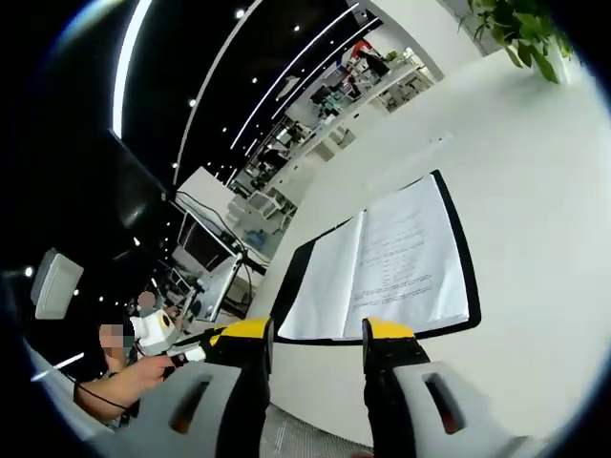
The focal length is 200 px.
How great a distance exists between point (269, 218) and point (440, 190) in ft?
11.45

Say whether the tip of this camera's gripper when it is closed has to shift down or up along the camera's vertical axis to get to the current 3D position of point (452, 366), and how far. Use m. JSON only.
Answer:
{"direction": "down", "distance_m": 0.078}

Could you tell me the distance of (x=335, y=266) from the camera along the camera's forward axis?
0.42 metres

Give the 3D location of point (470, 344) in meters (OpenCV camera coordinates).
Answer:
(0.163, 0.117, 0.138)

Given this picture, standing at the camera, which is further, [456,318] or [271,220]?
[271,220]

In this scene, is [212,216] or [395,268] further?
[212,216]

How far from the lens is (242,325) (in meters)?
0.09

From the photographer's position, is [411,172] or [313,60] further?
[313,60]

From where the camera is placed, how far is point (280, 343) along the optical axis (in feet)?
1.29

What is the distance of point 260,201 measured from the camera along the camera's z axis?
11.166 feet

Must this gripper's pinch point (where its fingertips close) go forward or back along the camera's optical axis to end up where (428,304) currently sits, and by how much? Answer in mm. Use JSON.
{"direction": "forward", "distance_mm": 78}

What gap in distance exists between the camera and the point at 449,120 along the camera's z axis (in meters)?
0.41

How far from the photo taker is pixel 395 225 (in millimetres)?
347

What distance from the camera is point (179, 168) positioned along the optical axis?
3.67m

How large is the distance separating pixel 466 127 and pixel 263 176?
16.668 ft

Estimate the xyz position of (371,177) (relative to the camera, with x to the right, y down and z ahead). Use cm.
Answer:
(17.5, -16.7, 57.5)

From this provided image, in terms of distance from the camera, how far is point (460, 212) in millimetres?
251

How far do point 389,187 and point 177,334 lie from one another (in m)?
0.57

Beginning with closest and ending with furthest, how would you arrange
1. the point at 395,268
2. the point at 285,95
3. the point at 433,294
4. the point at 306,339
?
the point at 433,294
the point at 395,268
the point at 306,339
the point at 285,95

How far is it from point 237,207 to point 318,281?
3.73 meters

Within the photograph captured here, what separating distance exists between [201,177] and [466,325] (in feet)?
17.24

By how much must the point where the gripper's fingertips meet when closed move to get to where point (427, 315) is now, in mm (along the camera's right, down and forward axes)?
(129, 35, 70)

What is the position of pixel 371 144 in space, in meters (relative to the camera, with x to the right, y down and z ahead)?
(0.246, -0.378, 0.774)

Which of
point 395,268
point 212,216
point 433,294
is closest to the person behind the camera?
point 433,294

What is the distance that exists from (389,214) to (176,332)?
47.4 cm

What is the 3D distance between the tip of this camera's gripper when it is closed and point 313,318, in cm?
26.3

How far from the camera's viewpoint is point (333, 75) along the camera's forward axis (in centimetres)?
386.9
